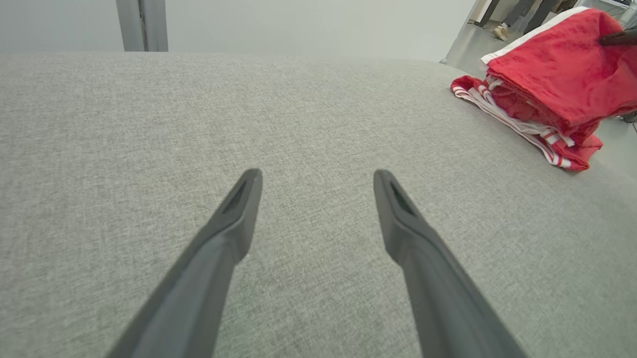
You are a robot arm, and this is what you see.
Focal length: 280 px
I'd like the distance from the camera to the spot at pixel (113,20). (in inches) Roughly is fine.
17 in
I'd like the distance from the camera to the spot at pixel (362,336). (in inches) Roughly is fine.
5 in
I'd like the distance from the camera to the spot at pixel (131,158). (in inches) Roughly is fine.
6 in
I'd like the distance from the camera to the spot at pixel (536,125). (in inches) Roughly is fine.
12 in
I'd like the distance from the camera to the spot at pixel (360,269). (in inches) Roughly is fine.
6 in
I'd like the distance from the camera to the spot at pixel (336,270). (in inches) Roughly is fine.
5 in
